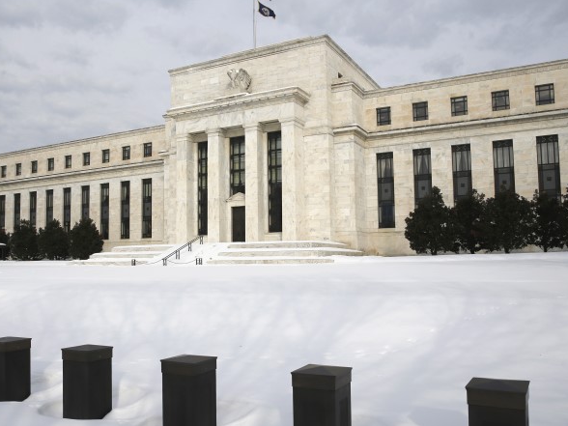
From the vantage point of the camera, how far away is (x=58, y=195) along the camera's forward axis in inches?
2345

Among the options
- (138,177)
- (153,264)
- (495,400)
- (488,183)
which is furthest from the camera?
(138,177)

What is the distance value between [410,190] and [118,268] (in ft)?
75.5

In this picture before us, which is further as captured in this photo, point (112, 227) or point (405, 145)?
point (112, 227)

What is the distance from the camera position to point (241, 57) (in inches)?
1702

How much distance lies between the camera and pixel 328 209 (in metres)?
39.9

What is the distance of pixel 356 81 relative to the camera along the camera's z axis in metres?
47.9

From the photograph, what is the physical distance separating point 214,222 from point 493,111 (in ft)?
72.1

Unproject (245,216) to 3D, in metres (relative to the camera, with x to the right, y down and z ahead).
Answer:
(-2.86, 0.29, 41.06)

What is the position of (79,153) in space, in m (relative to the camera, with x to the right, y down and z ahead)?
(-22.21, -6.52, 58.98)

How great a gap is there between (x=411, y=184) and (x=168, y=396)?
38329mm

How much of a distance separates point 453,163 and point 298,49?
1430 cm

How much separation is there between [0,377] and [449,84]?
4017 centimetres

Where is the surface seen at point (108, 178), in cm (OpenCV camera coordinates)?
(-1807, -359, 5602)

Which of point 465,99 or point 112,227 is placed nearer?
point 465,99

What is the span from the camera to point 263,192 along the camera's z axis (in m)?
41.5

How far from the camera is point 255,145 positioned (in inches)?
1598

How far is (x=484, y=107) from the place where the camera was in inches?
1621

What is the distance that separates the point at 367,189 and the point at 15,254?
33.7 m

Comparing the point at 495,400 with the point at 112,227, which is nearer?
the point at 495,400

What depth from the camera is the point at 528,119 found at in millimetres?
39333

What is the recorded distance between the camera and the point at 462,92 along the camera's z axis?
4177cm

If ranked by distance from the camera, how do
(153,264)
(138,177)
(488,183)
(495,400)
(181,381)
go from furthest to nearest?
1. (138,177)
2. (488,183)
3. (153,264)
4. (181,381)
5. (495,400)
